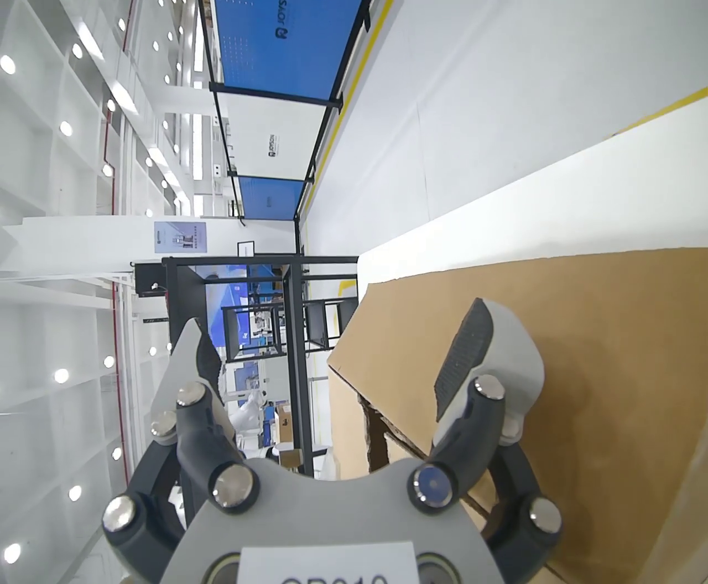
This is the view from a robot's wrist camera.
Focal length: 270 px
**I want to know how far the surface at <493, 196> is from the camera.**
Around 27 cm

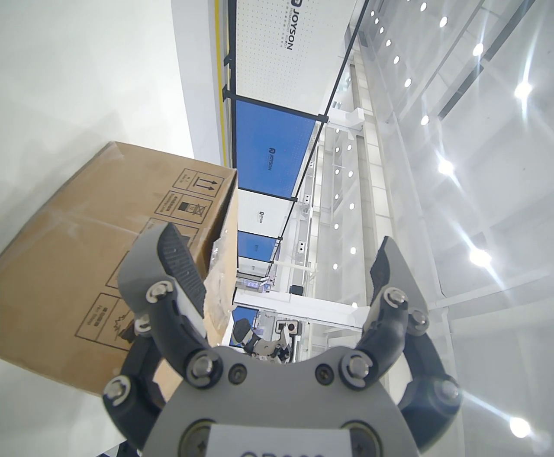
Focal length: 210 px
**I want to know how far the surface at <465, 248> is from the camera.**
Around 508 cm

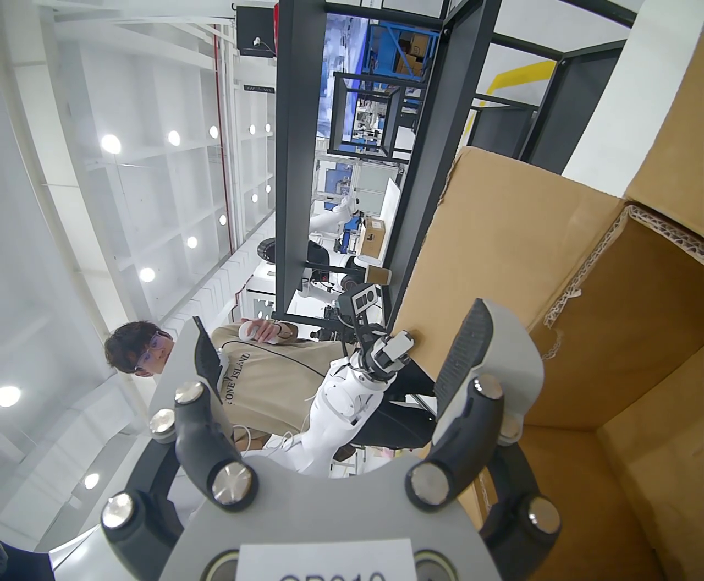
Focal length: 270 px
**I want to know how far the surface at <181, 6> is from the camera.**
Around 250 cm

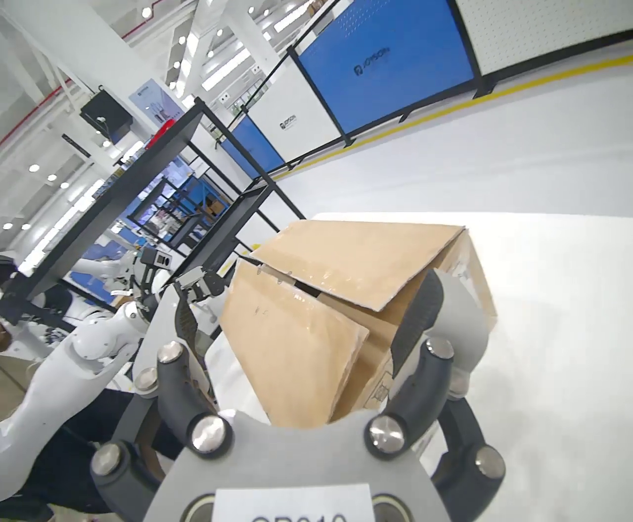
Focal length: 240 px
**I want to know how far the surface at <486, 267> is from the camera.**
Around 33 cm

